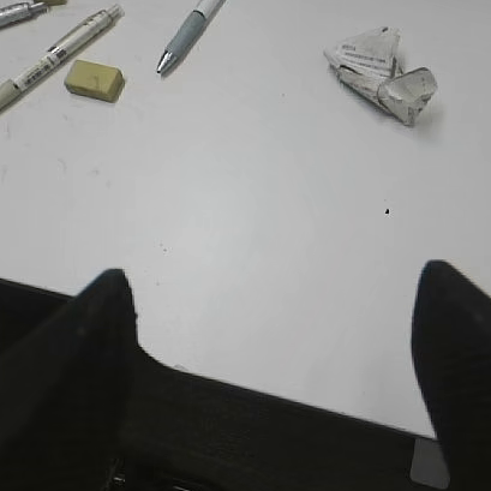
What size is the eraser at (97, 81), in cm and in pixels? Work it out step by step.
Real size ≈ 3.6 cm
Edges: (68, 74), (123, 87)
Apparent size = √((123 - 68)² + (87 - 74)²) = 57 px
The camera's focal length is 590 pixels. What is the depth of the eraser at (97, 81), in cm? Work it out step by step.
Distance from the camera = focal length · real size / apparent size = 590 · 3.6 / 57 = 37.3 cm
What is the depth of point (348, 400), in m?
0.307
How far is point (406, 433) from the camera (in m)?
0.303
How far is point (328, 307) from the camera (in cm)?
32.9
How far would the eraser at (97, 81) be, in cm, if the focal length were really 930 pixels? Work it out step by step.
Distance from the camera = focal length · real size / apparent size = 930 · 3.6 / 57 = 58.7 cm
